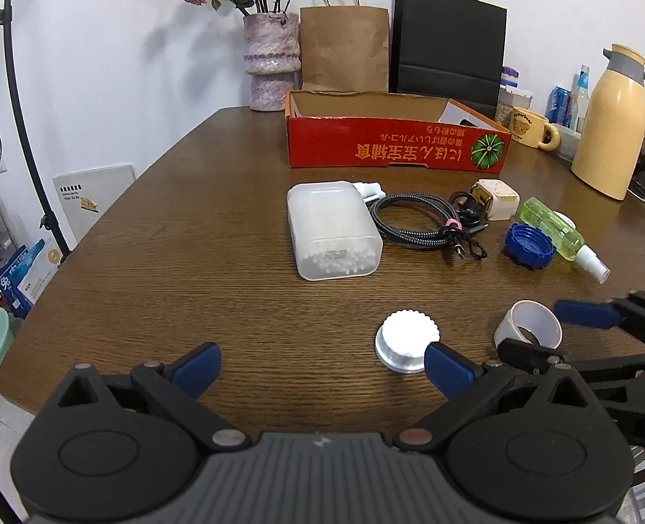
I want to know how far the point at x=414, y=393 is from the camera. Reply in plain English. The depth of the point at x=414, y=393 is 171 mm.
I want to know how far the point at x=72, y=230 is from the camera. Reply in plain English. The depth of the point at x=72, y=230 is 1024 mm.
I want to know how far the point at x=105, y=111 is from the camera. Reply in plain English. The depth of the point at x=105, y=111 is 746 mm.
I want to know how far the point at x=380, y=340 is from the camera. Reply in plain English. The depth of the point at x=380, y=340 is 188 mm.
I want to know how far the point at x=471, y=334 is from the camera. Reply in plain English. The depth of the point at x=471, y=334 is 203 mm.
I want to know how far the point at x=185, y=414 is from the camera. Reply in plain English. The depth of the point at x=185, y=414 is 66 mm.
